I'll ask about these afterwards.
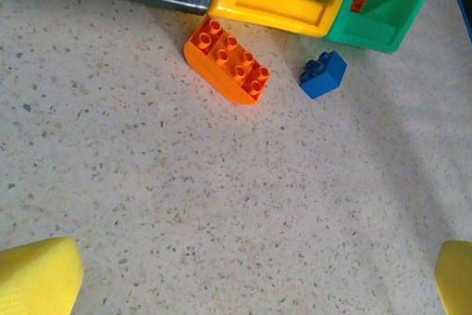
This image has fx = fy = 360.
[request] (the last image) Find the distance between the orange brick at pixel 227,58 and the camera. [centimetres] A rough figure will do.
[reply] 24 centimeters.
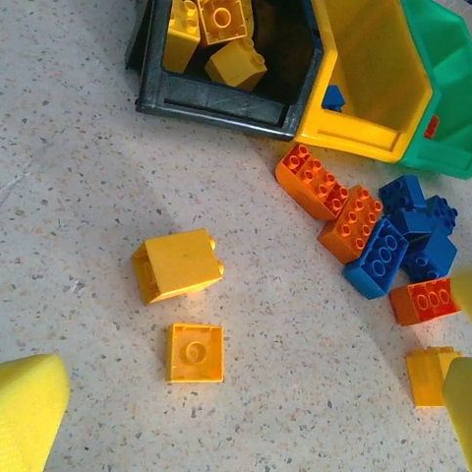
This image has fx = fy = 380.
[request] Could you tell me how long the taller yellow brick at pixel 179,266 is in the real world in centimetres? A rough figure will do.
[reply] 5 centimeters.
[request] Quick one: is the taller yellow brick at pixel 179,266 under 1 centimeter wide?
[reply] No.
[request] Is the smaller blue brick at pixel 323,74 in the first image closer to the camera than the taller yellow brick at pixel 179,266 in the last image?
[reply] No.
